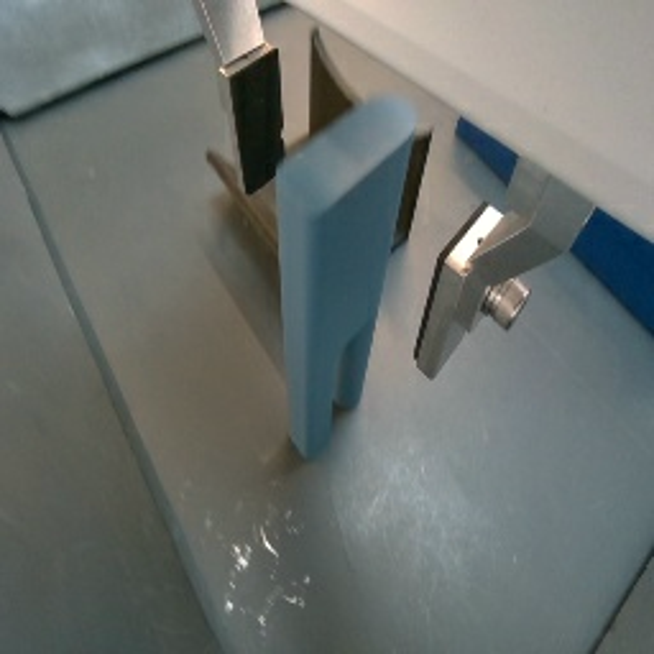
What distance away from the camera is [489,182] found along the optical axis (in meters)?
0.346

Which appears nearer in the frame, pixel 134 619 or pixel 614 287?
pixel 134 619

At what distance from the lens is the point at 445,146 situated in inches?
14.36

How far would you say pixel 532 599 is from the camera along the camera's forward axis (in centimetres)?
20.9

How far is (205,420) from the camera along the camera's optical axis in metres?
0.246

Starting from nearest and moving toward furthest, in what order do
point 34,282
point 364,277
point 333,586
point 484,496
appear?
point 364,277
point 333,586
point 484,496
point 34,282

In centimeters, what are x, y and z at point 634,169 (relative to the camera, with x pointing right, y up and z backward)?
(4.8, 1.8, -6.0)

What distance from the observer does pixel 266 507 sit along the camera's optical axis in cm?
22.5

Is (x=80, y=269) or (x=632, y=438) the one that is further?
(x=80, y=269)

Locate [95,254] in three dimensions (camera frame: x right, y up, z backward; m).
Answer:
(-0.169, 0.041, -0.299)

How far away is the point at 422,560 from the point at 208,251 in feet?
0.710

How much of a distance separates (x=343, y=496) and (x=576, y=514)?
135 mm

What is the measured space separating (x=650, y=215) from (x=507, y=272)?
0.134ft

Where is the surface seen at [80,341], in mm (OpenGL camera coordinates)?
(-152, -7, -251)

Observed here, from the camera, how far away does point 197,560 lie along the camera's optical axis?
0.696 feet

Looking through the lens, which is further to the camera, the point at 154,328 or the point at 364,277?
the point at 154,328

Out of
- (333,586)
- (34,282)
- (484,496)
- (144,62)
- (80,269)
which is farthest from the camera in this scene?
(144,62)

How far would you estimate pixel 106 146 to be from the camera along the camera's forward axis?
35.1cm

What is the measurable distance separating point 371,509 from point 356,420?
0.042m

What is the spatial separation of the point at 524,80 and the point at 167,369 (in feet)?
0.793

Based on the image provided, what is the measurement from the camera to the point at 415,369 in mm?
265

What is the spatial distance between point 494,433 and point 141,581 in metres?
0.206

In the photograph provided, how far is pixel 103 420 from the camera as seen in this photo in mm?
225
